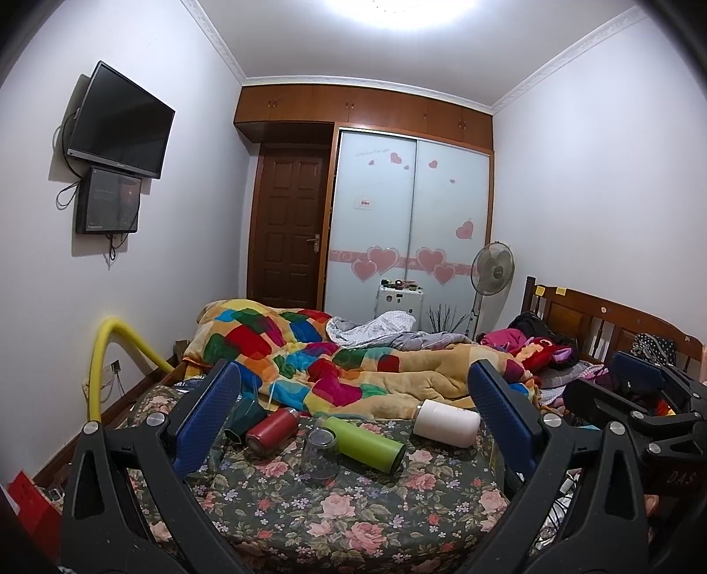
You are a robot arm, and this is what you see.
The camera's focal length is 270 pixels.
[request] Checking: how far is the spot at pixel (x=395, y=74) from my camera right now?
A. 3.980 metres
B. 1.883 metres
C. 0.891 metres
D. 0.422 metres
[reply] B
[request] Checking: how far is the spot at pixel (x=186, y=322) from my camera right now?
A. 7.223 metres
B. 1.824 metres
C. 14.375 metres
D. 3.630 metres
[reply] B
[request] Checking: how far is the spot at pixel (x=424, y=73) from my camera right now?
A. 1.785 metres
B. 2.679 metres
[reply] A
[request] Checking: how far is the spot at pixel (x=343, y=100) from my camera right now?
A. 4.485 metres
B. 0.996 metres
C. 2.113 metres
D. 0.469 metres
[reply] C
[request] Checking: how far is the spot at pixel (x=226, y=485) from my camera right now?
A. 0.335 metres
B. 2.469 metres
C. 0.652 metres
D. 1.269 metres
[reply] A
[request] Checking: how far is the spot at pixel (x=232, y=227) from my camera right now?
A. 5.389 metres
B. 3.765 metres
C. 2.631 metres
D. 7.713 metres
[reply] C
